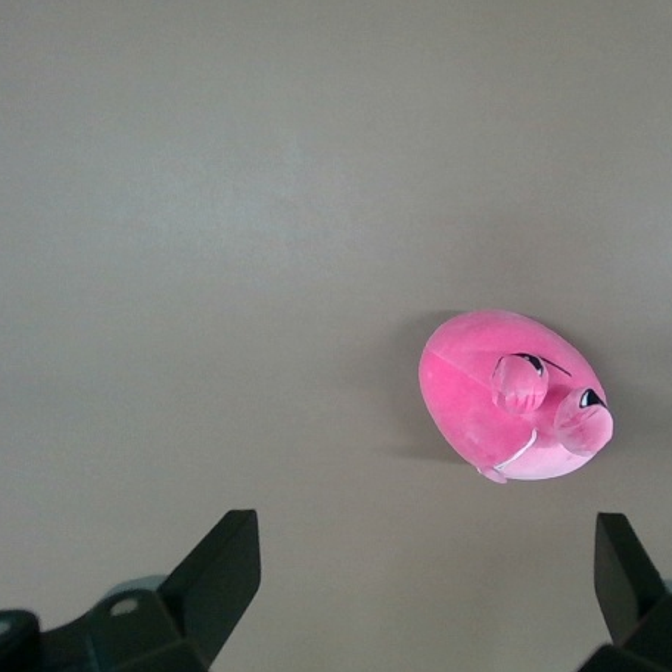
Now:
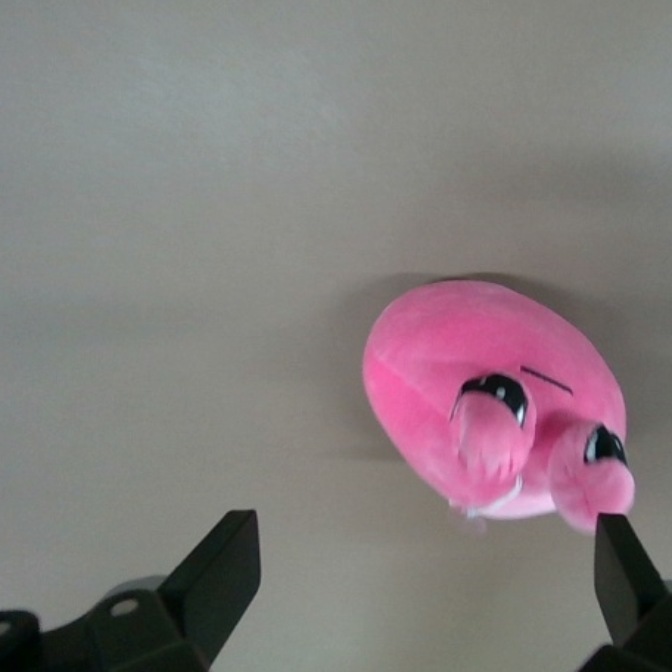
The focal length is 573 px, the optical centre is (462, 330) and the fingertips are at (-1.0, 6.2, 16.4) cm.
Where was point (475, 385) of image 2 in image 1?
[509, 354]
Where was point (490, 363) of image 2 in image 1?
[517, 349]
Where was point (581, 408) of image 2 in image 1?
[577, 385]
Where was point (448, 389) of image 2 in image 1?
[488, 367]
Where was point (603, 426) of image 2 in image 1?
[592, 390]
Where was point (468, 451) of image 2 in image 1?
[506, 389]
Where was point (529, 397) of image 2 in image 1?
[544, 367]
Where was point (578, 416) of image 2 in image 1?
[575, 388]
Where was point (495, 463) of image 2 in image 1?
[524, 394]
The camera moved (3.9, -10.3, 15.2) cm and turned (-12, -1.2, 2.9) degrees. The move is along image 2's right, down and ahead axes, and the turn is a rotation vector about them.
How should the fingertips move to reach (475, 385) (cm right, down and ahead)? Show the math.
In image 1: (509, 354)
Lens distortion: small
With the camera's turn undone = (509, 354) rotated by (12, 1.2, -2.9) degrees = (520, 230)
Disparity in y = 230 − 385 = -155 px
Pixels from centre = 230 − 330 = -100 px
Depth = (focal length × move down − pixels from centre × move ahead) ÷ disparity = (573 × (-10.3) − (-100) × 15.2) ÷ (-155) = (-5901.9 − (-1520)) ÷ (-155) = -4381.9 ÷ (-155) = 28.3 cm
Right of the camera = (x − centre x) × depth ÷ focal length = (475 − 462) × 28.3 ÷ 573 = 0.6 cm
Down from the camera = (y − centre y) × depth ÷ focal length = (385 − 330) × 28.3 ÷ 573 = 2.7 cm
From the fingertips = (right, down, depth) − fingertips = (0.6, 2.7, 28.3) − (-1.0, 6.2, 16.4) = (1.6, -3.5, 11.9) cm
Is that point where the fingertips would close? no
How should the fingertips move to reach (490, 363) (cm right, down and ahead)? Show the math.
In image 1: (517, 349)
Lens distortion: small
With the camera's turn undone = (517, 349) rotated by (12, 1.2, -2.9) degrees = (528, 225)
Disparity in y = 225 − 363 = -138 px
Pixels from centre = 225 − 330 = -105 px
Depth = (focal length × move down − pixels from centre × move ahead) ÷ disparity = (573 × (-10.3) − (-105) × 15.2) ÷ (-138) = (-5901.9 − (-1596)) ÷ (-138) = -4305.9 ÷ (-138) = 31.2 cm
Right of the camera = (x − centre x) × depth ÷ focal length = (490 − 462) × 31.2 ÷ 573 = 1.5 cm
Down from the camera = (y − centre y) × depth ÷ focal length = (363 − 330) × 31.2 ÷ 573 = 1.8 cm
From the fingertips = (right, down, depth) − fingertips = (1.5, 1.8, 31.2) − (-1.0, 6.2, 16.4) = (2.5, -4.4, 14.8) cm
Is that point where the fingertips would close? no
